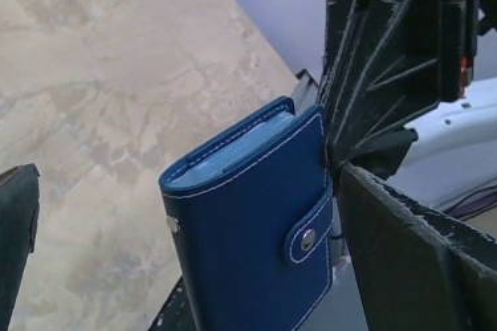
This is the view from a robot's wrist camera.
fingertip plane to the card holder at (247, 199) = 1.4 centimetres.
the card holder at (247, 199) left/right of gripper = Right.
